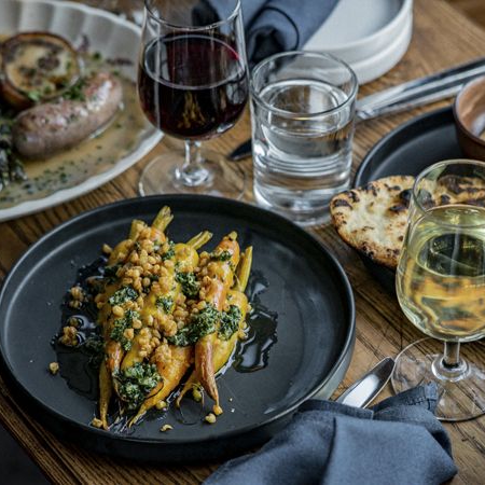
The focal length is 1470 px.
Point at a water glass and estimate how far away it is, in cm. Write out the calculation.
Location: (302, 133)
Endpoints: (300, 223), (304, 53)
Apparent size = √((304 - 300)² + (223 - 53)²) = 170 px
Real size ≈ 10.7 cm
Distance from the camera = focal length × real size / apparent size = 1470 × 10.7 / 170 = 92.5 cm
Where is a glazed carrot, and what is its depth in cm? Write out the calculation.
Location: (217, 301)
Endpoints: (210, 398), (232, 232)
Apparent size = √((232 - 210)² + (398 - 232)²) = 167 px
Real size ≈ 9.5 cm
Distance from the camera = focal length × real size / apparent size = 1470 × 9.5 / 167 = 83.6 cm
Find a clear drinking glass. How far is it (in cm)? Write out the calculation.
Location: (458, 282)
Endpoints: (452, 420), (465, 160)
Apparent size = √((465 - 452)² + (420 - 160)²) = 260 px
Real size ≈ 13.8 cm
Distance from the camera = focal length × real size / apparent size = 1470 × 13.8 / 260 = 78.0 cm
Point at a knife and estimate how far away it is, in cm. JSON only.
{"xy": [409, 95], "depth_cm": 101.1}
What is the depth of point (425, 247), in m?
0.769
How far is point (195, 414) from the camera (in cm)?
79.8
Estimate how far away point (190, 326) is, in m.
0.816
